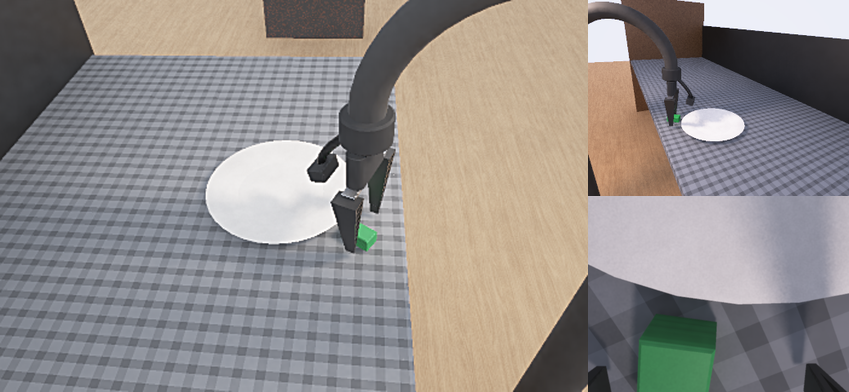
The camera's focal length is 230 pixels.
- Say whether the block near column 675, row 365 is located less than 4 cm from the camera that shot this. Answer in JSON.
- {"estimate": false}
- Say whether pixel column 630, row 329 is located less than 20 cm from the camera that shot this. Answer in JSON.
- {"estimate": true}
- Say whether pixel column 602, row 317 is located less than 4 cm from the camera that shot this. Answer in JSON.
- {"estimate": false}
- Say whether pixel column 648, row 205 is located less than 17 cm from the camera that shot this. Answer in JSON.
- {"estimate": true}
